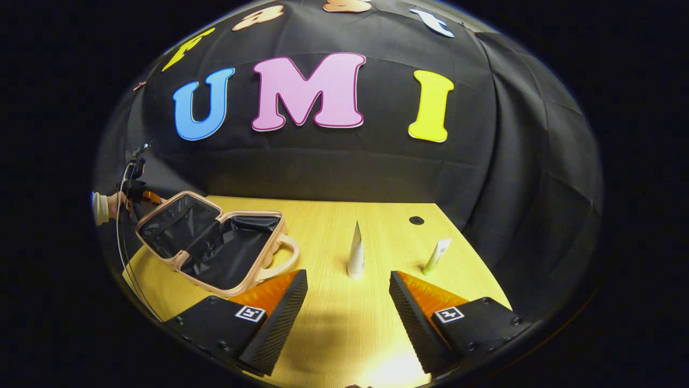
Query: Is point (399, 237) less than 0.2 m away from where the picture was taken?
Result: No
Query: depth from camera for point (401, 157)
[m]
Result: Estimated at 0.558 m.
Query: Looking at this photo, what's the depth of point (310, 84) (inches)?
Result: 15.6 in or so.
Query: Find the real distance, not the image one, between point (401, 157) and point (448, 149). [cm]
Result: I get 20.1 cm.
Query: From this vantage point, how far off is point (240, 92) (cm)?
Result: Approximately 37.8 cm.
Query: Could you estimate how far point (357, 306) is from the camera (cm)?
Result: Approximately 26.9 cm.
